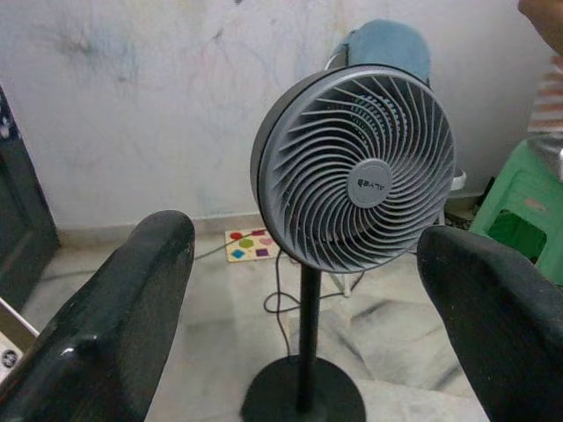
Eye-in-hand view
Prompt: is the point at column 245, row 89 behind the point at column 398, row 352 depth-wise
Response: yep

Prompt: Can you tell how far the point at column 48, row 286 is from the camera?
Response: 1.152 m

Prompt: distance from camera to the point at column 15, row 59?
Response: 1.022 m

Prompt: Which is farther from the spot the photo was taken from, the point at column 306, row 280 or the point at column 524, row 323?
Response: the point at column 306, row 280

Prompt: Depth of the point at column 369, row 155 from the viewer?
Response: 0.425 m

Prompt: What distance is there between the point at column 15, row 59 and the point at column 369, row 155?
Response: 1.114 m

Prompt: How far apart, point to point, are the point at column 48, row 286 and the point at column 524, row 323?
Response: 1.371 m

